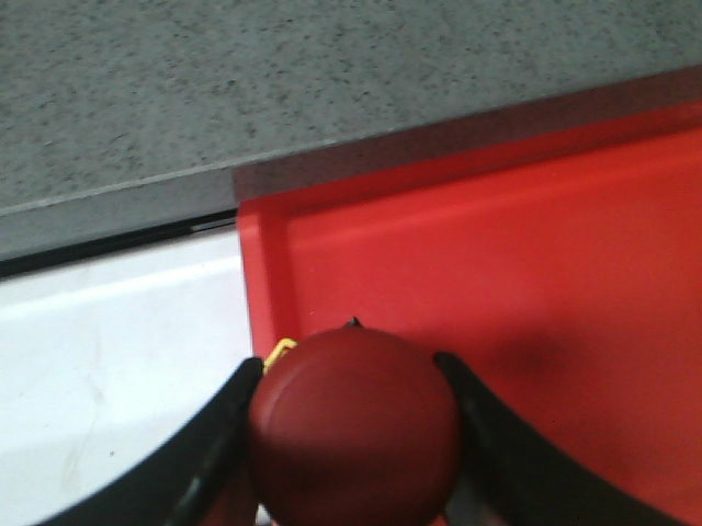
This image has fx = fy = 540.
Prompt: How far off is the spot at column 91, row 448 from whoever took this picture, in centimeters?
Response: About 31.0 centimeters.

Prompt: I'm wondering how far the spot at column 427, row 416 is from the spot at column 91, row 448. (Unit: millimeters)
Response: The distance is about 289 millimeters.

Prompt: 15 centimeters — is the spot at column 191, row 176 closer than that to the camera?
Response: No

